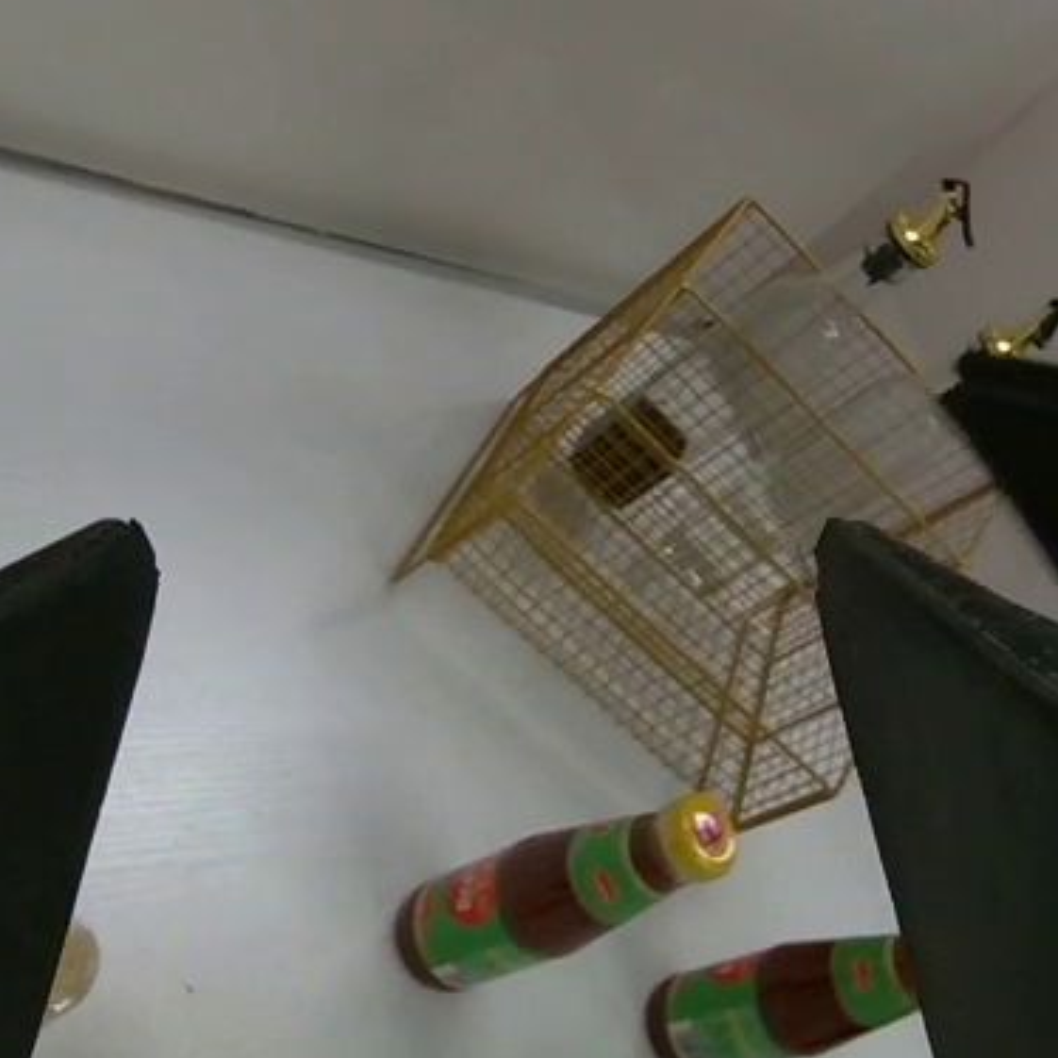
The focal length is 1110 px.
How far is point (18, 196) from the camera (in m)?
0.627
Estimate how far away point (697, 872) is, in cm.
43.1
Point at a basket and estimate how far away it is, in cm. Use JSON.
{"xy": [640, 510], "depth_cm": 81.8}
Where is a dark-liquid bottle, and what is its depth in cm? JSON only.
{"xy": [533, 900], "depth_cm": 47.3}
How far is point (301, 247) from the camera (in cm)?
75.7
